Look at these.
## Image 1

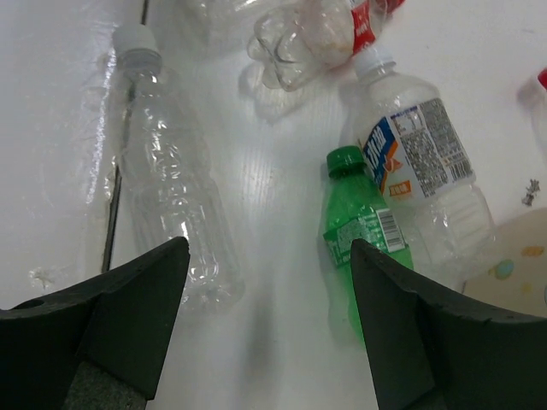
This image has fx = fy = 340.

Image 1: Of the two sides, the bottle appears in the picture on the left.
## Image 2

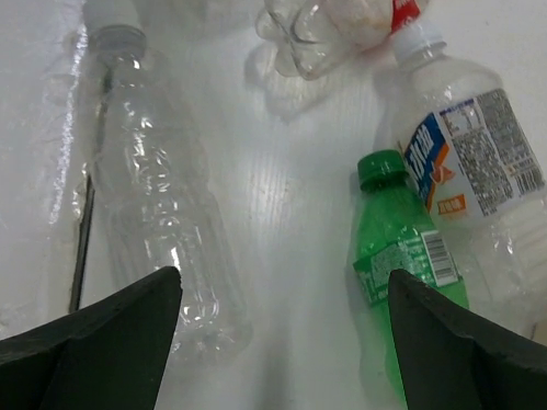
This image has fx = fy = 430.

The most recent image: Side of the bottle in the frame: left.
